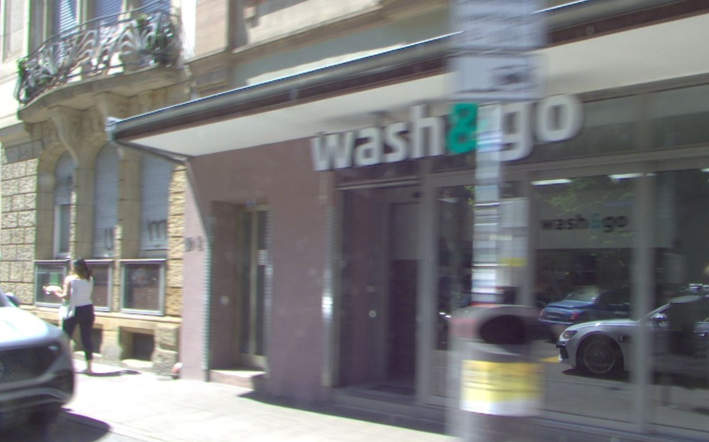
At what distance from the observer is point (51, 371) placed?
574 cm

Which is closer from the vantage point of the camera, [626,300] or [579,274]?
[626,300]

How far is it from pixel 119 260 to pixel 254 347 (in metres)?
3.53

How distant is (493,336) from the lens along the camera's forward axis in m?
5.23

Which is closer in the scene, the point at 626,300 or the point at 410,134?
the point at 410,134

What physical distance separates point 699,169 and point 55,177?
11.2m

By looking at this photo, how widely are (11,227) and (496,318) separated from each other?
10.6 m

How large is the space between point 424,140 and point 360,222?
2.25 metres

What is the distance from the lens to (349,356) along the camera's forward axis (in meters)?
7.14

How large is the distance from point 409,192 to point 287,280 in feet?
6.40

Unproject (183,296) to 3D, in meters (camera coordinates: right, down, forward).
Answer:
(-2.37, 1.03, 8.18)

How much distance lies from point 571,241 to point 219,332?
6.03m

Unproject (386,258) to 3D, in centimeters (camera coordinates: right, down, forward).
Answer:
(47, 51, 822)

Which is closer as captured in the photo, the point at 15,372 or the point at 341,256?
the point at 15,372

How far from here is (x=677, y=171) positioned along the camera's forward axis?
4.48 m

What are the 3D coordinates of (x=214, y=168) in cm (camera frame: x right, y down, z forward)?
(-187, -66, 798)

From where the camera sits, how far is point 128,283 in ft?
30.9

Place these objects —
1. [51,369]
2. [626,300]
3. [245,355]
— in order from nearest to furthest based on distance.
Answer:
[51,369] → [245,355] → [626,300]

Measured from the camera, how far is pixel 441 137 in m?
5.18

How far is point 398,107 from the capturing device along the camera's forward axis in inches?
109

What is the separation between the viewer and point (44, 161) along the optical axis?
38.3ft

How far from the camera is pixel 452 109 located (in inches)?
111

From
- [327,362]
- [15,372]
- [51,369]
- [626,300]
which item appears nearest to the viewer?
[15,372]
